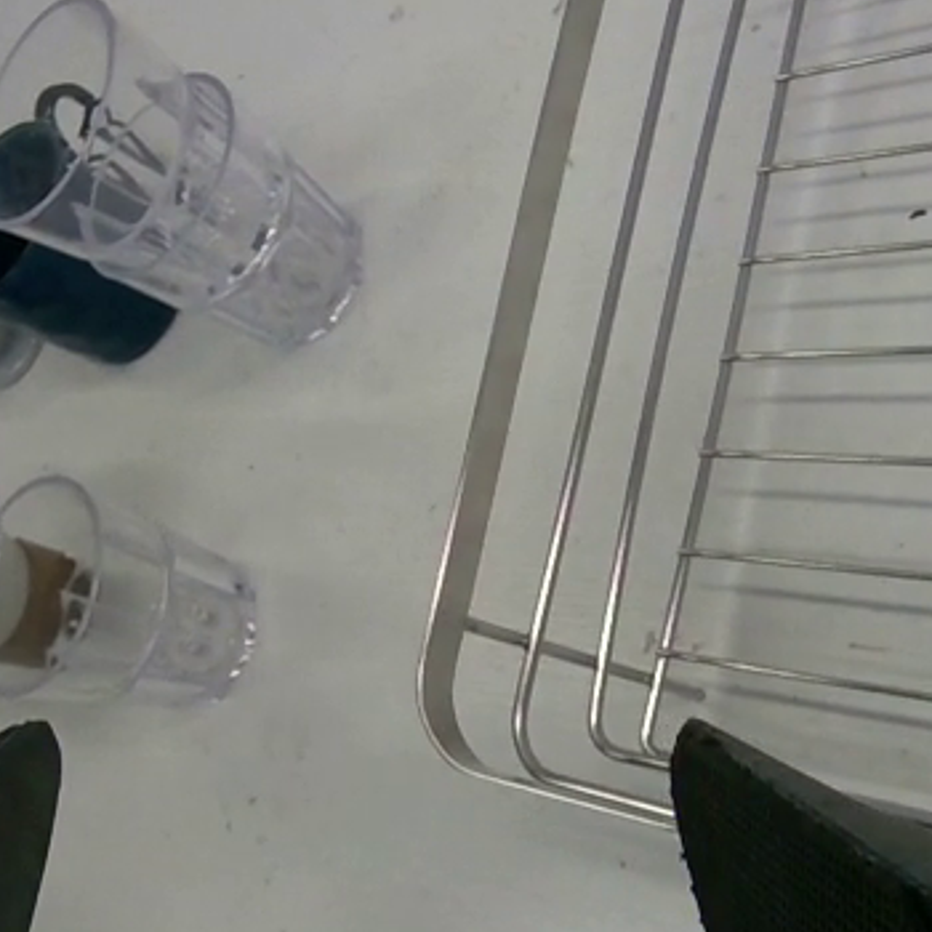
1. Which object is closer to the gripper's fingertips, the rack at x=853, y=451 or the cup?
The rack
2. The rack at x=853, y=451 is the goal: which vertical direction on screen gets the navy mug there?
Down
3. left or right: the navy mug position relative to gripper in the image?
Left
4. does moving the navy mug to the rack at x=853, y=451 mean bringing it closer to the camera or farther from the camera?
Closer
